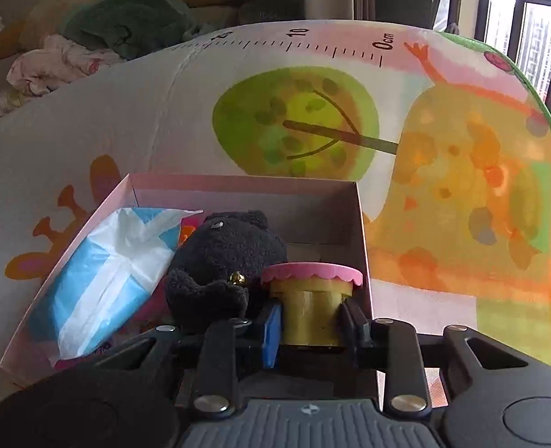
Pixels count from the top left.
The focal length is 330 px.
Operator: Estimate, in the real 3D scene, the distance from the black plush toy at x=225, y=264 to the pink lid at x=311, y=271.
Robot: 6.2 cm.
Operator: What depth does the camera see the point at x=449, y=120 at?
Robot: 29.9 cm.
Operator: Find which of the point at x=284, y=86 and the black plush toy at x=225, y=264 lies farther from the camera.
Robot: The point at x=284, y=86.
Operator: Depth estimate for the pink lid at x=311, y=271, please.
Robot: 11.8 cm.
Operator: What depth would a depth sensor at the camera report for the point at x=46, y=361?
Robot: 14.1 cm.
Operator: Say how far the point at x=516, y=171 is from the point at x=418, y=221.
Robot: 13.3 cm.
